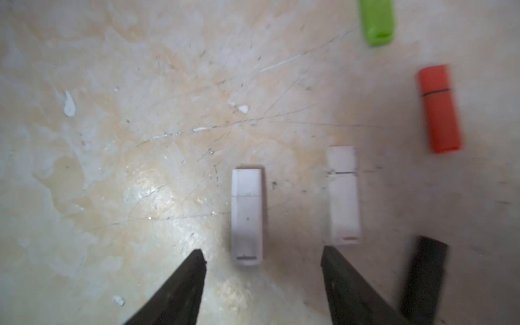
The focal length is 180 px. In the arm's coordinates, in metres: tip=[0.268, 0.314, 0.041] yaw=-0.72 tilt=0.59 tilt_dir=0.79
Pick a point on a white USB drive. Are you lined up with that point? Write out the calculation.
White USB drive: pixel (247, 217)
Where the gripper would land: (261, 246)
Gap right in the picture: about -0.009 m
Gap up in the picture: about 0.018 m
Picture right, in the arm's axes = (cos(yaw), sin(yaw)) = (cos(-0.72), sin(-0.72)) = (0.752, -0.659)
Picture up, in the arm's axes = (-sin(yaw), cos(yaw)) = (0.659, 0.752)
Move = gap right * picture right + gap up * picture up = -0.009 * (0.752, -0.659) + 0.018 * (0.659, 0.752) = (0.005, 0.019) m
Target = tip + move = (0.268, 0.314) + (0.005, 0.019) = (0.273, 0.333) m
Length of the move = sqrt(0.005^2 + 0.019^2) = 0.01965 m
Lined up (within 0.02 m)? 0.01965 < 0.02, so yes
